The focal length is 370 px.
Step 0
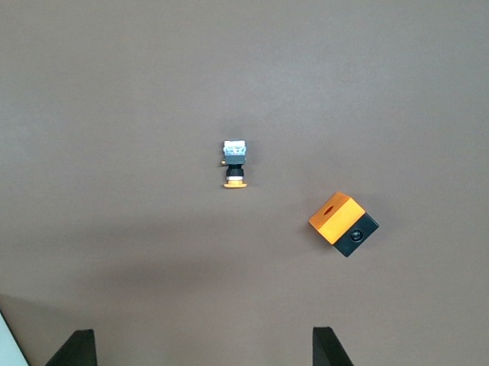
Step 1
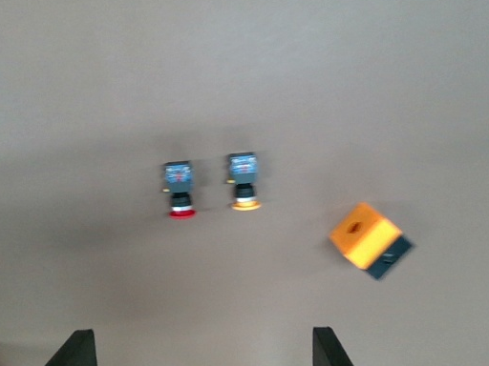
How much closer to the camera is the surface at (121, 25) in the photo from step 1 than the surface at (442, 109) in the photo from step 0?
16.2 cm
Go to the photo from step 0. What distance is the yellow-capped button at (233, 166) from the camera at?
60.4 cm
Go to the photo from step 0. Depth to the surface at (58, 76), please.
60.5 cm
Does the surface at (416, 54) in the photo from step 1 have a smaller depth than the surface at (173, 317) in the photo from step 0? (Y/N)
Y
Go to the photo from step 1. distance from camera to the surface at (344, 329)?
61.5 cm
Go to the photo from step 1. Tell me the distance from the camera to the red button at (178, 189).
49.8 cm
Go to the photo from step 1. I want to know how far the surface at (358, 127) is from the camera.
52.9 cm
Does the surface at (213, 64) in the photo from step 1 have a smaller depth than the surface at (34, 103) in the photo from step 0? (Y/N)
Y
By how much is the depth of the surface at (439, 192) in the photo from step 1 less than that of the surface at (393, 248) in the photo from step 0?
8.5 cm
